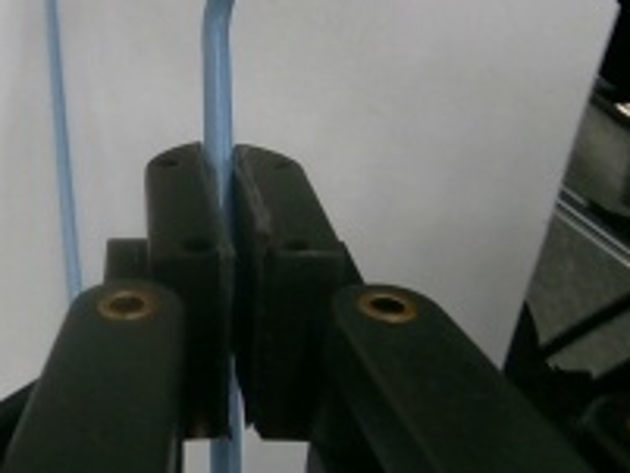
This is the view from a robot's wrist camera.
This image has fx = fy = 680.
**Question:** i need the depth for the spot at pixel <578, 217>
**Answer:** The camera is 153.3 centimeters from the spot at pixel <578, 217>.

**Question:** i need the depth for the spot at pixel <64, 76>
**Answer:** The camera is 25.7 centimeters from the spot at pixel <64, 76>.

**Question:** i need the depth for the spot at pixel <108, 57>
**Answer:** The camera is 27.1 centimeters from the spot at pixel <108, 57>.

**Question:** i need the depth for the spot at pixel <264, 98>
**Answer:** The camera is 30.1 centimeters from the spot at pixel <264, 98>.

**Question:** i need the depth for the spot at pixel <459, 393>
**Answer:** The camera is 6.7 centimeters from the spot at pixel <459, 393>.

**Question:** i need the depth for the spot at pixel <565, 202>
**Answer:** The camera is 151.7 centimeters from the spot at pixel <565, 202>.

